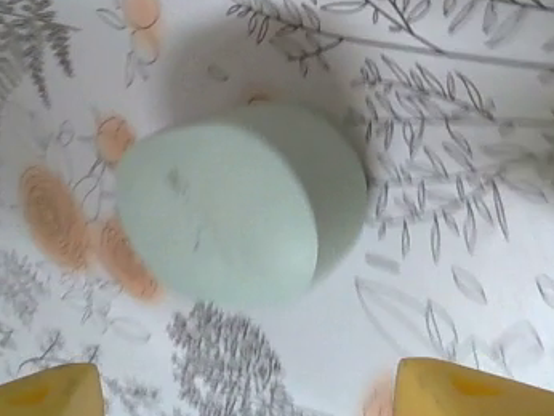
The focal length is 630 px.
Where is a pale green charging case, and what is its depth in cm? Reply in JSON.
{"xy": [242, 204], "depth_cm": 12.0}
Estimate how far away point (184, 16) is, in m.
0.150
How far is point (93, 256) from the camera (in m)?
0.215
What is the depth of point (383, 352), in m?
0.144
